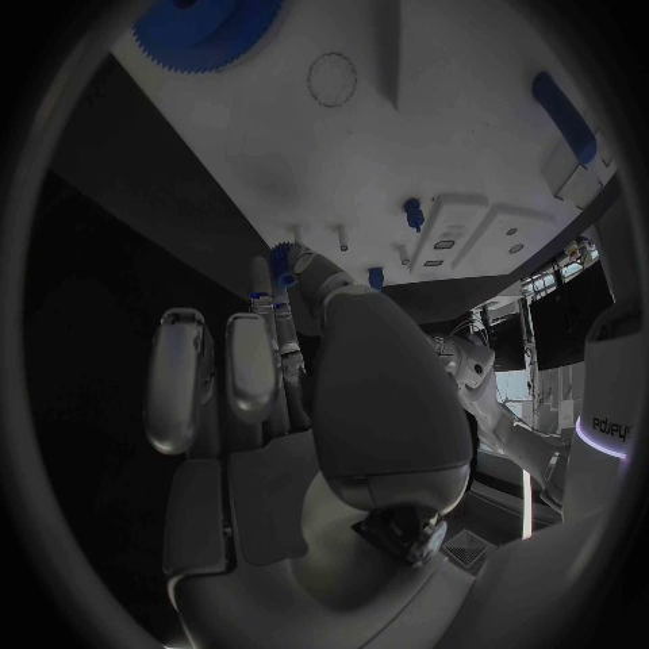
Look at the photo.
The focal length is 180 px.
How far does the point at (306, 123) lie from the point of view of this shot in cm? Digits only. 7.5
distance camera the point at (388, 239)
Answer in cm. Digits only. 17.6
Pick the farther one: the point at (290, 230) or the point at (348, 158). point at (290, 230)
